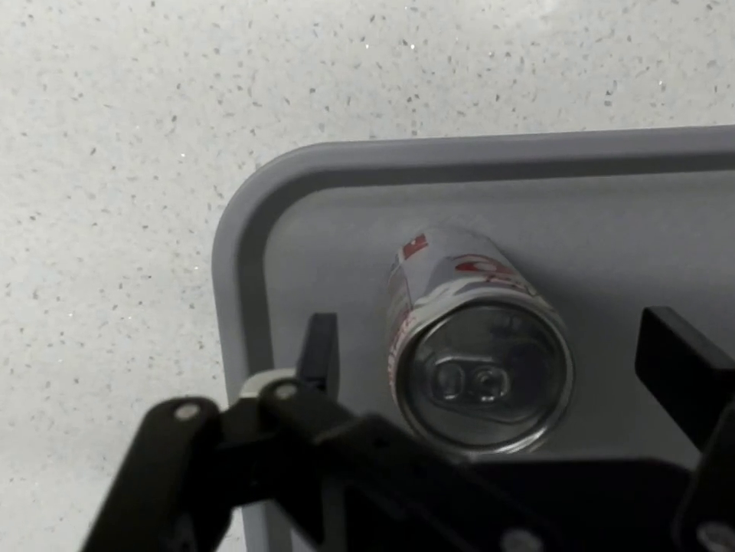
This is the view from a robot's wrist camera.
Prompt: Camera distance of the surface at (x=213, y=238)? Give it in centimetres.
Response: 26.2cm

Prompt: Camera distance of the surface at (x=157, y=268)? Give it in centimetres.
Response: 26.7cm

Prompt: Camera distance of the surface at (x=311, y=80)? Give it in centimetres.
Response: 24.3cm

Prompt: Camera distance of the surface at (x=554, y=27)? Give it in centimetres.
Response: 23.5cm

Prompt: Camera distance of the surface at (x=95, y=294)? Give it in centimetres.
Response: 27.1cm

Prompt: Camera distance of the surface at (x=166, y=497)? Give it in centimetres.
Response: 8.5cm

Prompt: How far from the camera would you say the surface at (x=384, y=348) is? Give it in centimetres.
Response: 27.2cm

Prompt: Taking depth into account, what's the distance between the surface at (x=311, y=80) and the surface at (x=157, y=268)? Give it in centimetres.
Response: 11.3cm

